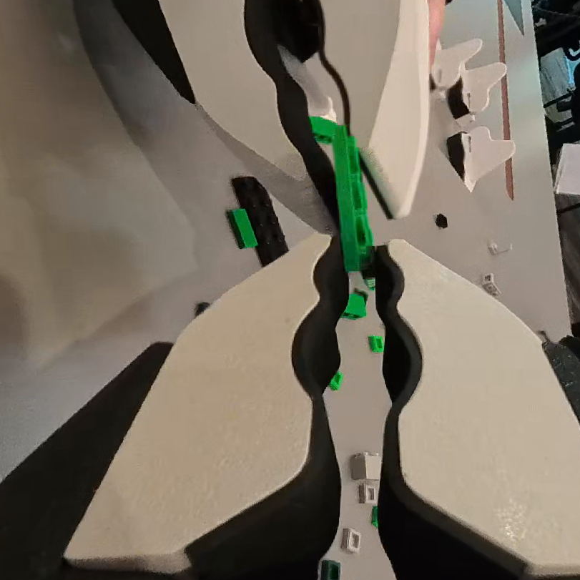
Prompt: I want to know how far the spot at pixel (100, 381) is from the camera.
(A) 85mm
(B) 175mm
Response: (B)

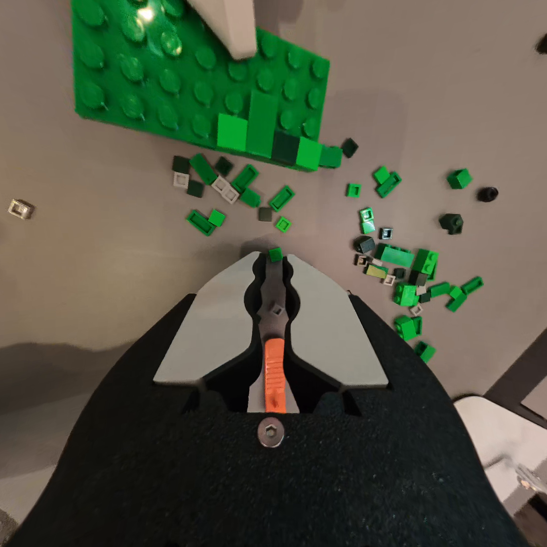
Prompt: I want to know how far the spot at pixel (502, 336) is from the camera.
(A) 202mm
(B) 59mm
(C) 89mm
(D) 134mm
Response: (A)

